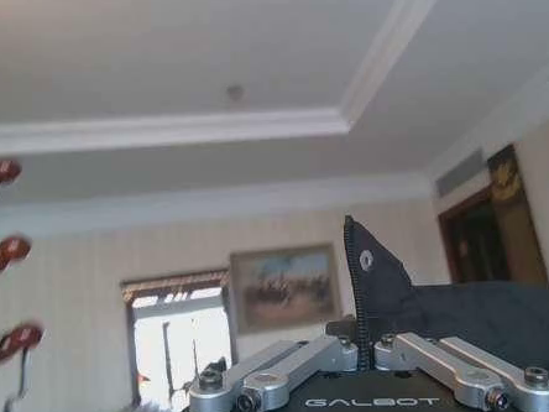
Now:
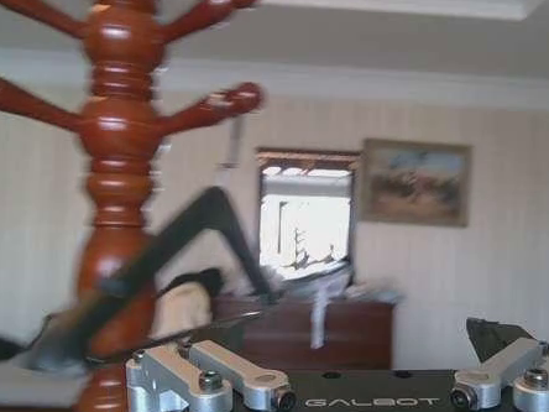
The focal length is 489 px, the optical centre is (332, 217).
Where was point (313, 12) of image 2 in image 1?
[157, 149]
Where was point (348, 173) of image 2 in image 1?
[219, 290]
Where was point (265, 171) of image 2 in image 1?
[134, 304]
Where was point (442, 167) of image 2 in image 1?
[309, 268]
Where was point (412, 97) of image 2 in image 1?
[269, 207]
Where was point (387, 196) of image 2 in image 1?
[262, 305]
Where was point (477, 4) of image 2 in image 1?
[307, 124]
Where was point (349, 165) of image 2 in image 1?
[219, 282]
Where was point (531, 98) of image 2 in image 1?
[375, 191]
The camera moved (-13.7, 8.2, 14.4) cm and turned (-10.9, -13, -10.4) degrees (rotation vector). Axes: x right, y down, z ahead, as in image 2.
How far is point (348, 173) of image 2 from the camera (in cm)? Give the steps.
Match in image 1: (219, 290)
Lens distortion: small
Corrected for the turn = (219, 290) rotated by (10.9, 13, 10.4) degrees = (329, 185)
Disparity in x = 329 - 348 = -19 px
Pixels from centre = 329 - 332 = -3 px
Depth = (focal length * move right - pixels from centre * move ahead) / disparity = (489 * (-13.7) - (-3) * 14.4) / (-19) = (-6699.3 - (-43.2)) / (-19) = -6656.1 / (-19) = 350.3 cm
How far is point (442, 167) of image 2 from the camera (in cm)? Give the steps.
Match in image 1: (309, 268)
Lens distortion: small
Corrected for the turn = (309, 268) rotated by (10.9, 13, 10.4) degrees = (420, 180)
Disparity in x = 420 - 442 = -22 px
Pixels from centre = 420 - 332 = 88 px
Depth = (focal length * move right - pixels from centre * move ahead) / disparity = (489 * (-13.7) - 88 * 14.4) / (-22) = (-6699.3 - 1267.2) / (-22) = -7966.5 / (-22) = 362.1 cm
